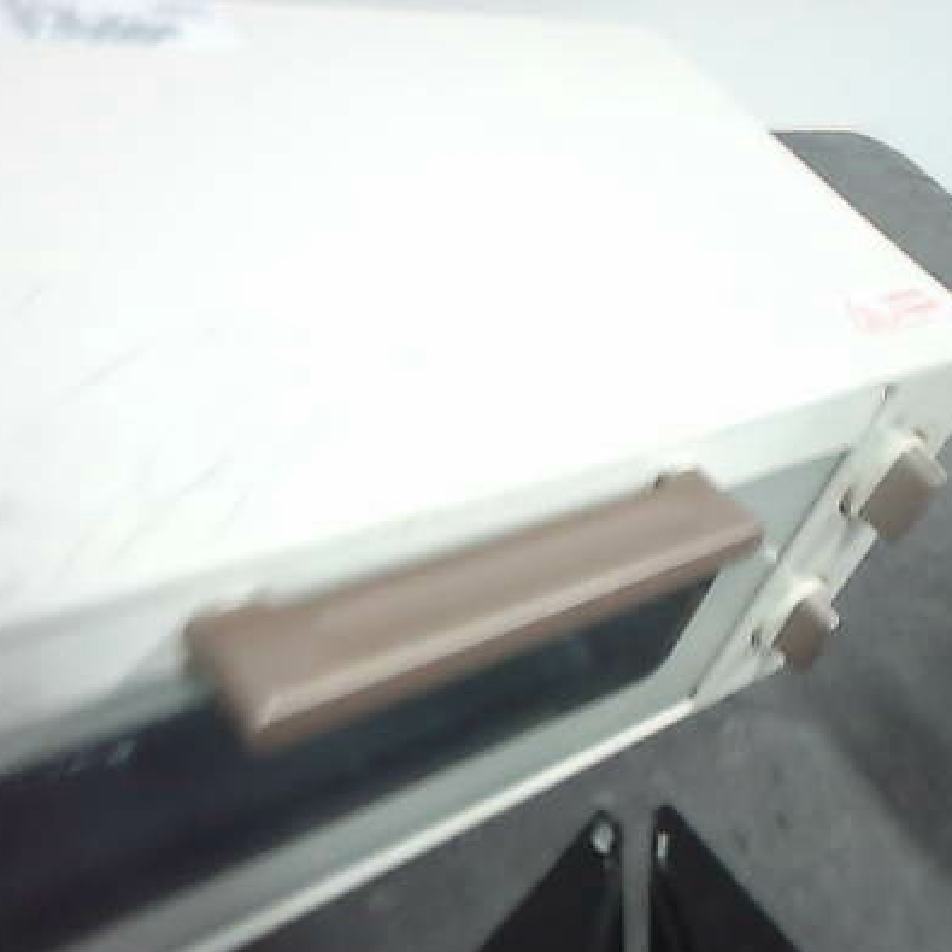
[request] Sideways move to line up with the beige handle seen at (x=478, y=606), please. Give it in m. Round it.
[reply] left: 0.03 meters
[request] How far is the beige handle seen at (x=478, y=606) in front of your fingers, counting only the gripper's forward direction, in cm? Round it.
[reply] 9 centimeters
